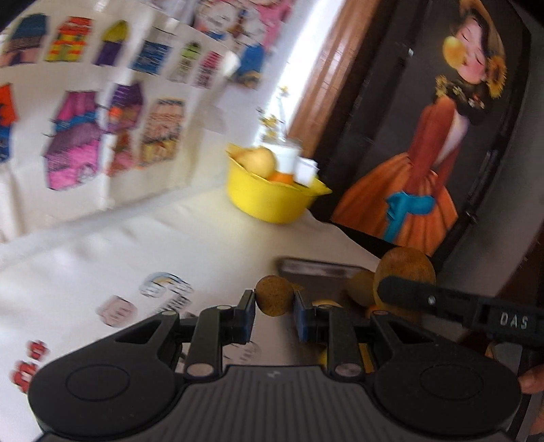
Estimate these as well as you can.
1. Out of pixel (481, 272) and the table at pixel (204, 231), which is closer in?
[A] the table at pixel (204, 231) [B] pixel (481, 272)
A
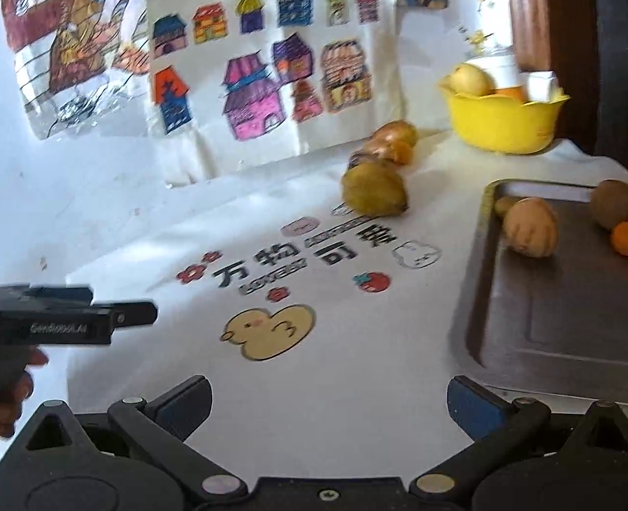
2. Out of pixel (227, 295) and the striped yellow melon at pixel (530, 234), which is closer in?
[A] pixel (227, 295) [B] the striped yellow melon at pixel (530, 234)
B
